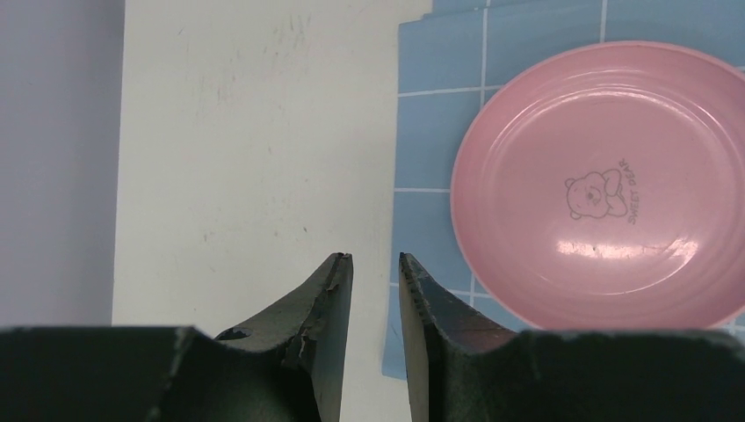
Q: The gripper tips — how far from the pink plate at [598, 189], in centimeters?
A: Looks like 19.4 cm.
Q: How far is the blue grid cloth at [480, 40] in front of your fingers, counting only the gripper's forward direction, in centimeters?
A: Roughly 22.2 cm ahead of the tips.
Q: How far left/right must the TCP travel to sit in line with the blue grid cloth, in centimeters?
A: I'd say 8.3 cm right.
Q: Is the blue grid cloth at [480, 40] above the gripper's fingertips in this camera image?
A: Yes.
